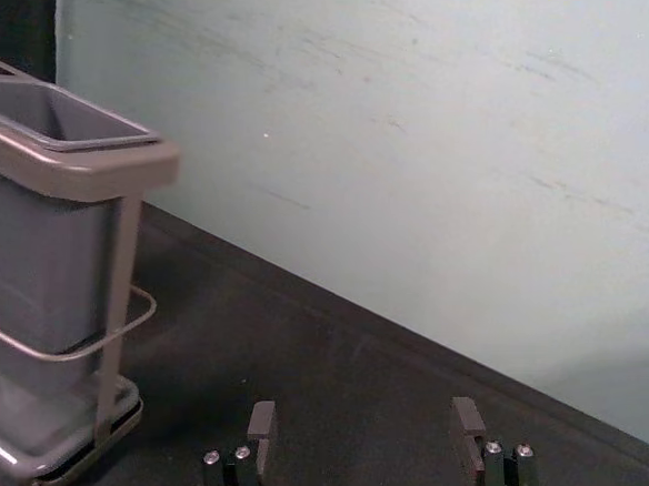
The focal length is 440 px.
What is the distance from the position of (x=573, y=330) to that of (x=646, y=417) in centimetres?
18.6

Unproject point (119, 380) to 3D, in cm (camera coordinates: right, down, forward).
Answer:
(-11.3, 7.6, 24.1)

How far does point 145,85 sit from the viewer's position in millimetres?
779

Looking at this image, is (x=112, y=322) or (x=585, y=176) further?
(x=585, y=176)

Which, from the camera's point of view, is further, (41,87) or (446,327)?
(446,327)

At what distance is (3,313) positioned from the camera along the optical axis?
0.586 ft

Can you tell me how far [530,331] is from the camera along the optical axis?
0.687 meters

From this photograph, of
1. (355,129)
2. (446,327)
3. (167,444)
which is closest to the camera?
(167,444)

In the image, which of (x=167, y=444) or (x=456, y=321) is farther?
(x=456, y=321)

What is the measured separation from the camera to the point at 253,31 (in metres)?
0.683

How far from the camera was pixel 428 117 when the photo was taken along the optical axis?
2.093 feet

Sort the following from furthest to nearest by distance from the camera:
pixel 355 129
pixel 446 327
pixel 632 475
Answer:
1. pixel 446 327
2. pixel 355 129
3. pixel 632 475

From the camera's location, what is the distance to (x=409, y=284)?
732mm

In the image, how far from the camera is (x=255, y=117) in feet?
2.388

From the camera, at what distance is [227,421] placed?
0.268 meters

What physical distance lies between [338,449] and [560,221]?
50.6 centimetres

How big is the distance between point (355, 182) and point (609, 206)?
0.366 metres

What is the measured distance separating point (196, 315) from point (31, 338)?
173 mm

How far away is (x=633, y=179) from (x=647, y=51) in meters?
0.157

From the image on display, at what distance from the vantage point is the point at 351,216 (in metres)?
0.727

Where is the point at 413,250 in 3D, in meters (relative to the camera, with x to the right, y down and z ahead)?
(0.146, 0.012, 0.709)

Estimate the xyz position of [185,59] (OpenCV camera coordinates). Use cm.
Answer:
(-23.2, -30.6, 73.6)

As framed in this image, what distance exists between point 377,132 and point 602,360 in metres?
0.498
